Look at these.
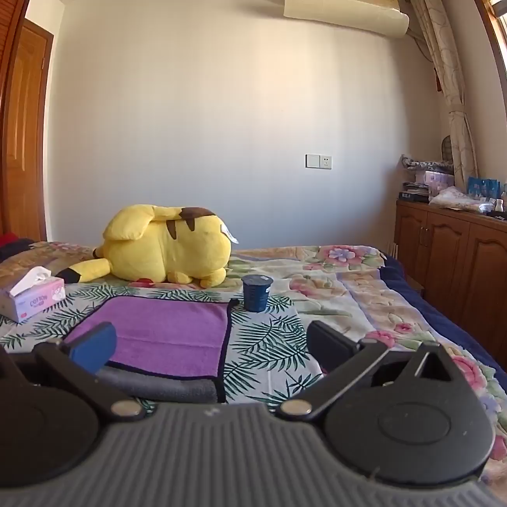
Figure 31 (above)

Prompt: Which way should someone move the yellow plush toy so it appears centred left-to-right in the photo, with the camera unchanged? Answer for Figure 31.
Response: Right

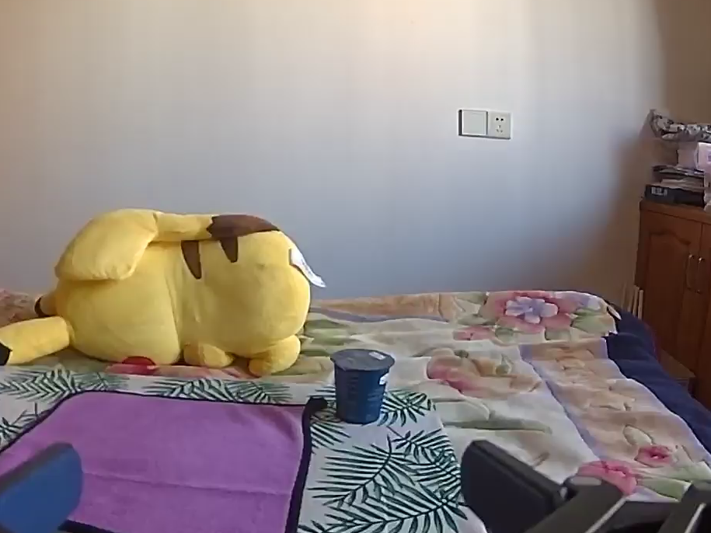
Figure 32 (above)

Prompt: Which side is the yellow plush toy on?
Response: Left

